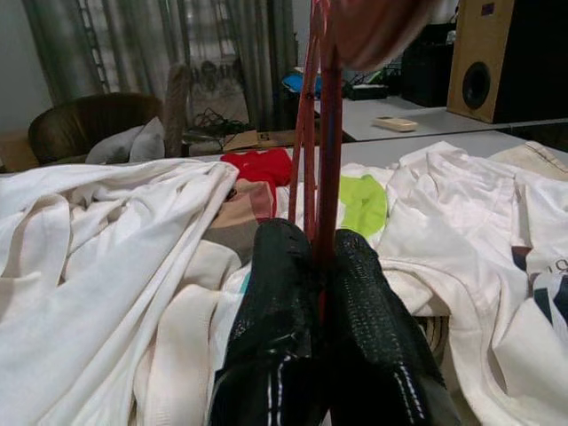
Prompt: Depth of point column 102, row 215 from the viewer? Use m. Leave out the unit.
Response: 0.294

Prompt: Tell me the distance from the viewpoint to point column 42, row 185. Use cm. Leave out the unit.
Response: 30.3

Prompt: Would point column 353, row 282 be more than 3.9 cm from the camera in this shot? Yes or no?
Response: Yes.

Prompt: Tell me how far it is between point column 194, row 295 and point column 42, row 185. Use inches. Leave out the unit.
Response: 7.5

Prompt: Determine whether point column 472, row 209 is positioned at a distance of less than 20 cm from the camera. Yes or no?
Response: No.

